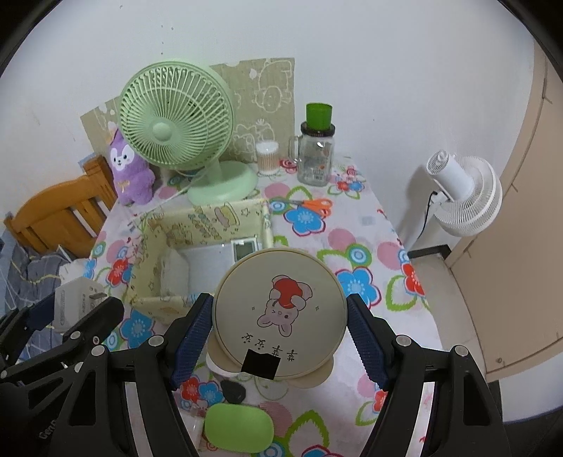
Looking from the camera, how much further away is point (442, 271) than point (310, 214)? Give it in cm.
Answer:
67.5cm
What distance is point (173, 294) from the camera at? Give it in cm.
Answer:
28.2cm
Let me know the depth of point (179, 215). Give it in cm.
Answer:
31.5cm
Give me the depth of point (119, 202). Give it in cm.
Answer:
50.7cm
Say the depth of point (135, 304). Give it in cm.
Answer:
21.6cm
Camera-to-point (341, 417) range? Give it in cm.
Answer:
20.6cm
